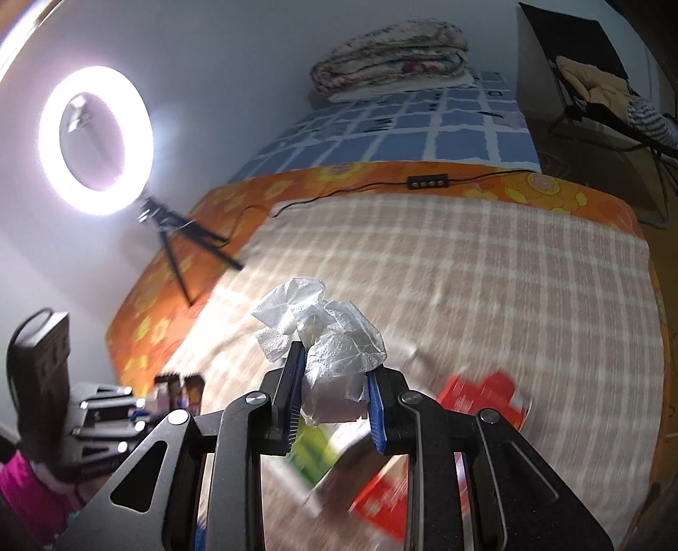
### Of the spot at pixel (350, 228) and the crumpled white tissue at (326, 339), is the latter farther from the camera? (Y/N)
N.

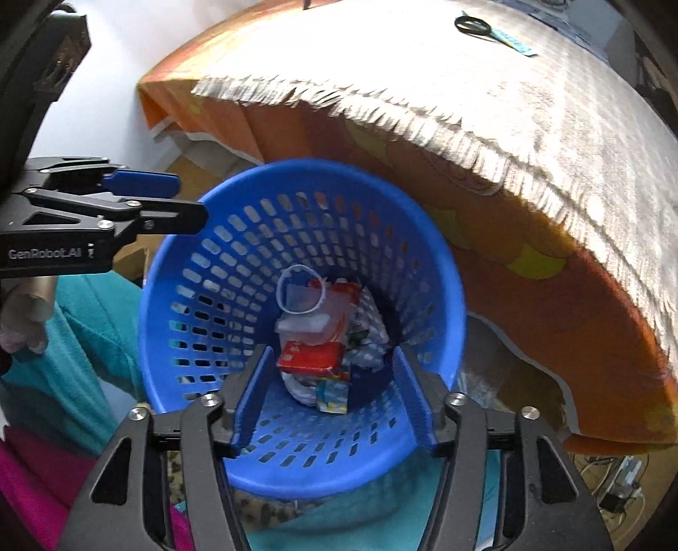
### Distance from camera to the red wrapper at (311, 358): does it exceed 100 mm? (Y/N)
Y.

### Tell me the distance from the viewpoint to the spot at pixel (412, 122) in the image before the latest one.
624 mm.

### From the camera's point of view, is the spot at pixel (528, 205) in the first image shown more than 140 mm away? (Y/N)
Y.

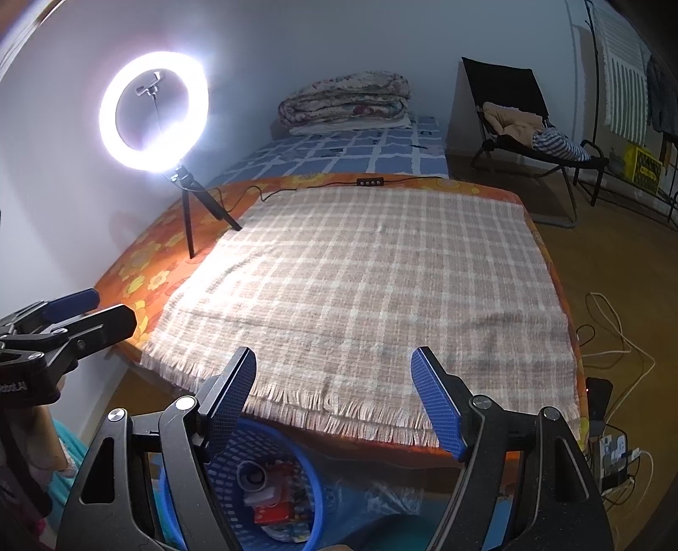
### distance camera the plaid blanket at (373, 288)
372 mm.

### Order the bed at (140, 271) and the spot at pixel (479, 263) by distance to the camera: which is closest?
The spot at pixel (479, 263).

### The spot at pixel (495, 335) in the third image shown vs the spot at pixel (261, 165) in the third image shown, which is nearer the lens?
The spot at pixel (495, 335) in the third image shown.

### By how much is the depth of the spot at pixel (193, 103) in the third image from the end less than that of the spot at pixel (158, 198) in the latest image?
122 mm.

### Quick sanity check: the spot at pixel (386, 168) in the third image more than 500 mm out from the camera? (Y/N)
Y.

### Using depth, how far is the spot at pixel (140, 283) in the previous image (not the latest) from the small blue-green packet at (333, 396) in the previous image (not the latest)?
486 mm.

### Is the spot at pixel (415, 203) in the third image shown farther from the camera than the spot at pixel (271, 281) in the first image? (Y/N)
Y.

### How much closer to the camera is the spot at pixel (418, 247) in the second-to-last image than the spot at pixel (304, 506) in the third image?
170 mm.

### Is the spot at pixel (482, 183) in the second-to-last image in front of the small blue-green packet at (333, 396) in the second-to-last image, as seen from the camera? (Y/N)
Y.

